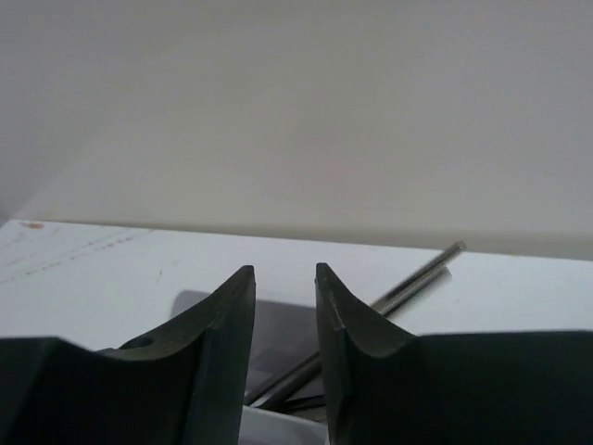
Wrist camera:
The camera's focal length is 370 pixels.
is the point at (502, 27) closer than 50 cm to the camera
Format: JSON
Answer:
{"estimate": true}
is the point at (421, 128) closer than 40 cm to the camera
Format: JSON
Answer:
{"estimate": true}
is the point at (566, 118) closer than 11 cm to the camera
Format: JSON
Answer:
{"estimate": false}
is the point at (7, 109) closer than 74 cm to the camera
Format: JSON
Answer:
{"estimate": true}
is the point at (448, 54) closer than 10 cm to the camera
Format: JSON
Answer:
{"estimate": false}
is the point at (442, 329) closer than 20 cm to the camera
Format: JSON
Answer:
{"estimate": false}
